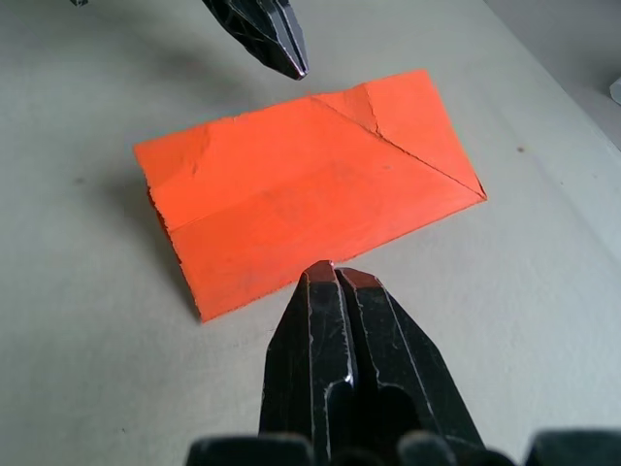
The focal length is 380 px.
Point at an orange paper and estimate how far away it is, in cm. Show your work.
Position in the image: (275, 189)
Opposite edges: (279, 105), (345, 259)
Size in the image = sqrt((345 - 279)^2 + (259 - 105)^2) = 168 px
Physical size: about 7.2 cm
Distance = focal length * physical size / size in the image = 380 * 7.2 / 168 = 16.3 cm
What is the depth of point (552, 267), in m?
0.18
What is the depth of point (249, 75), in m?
0.20
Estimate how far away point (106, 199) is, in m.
0.15
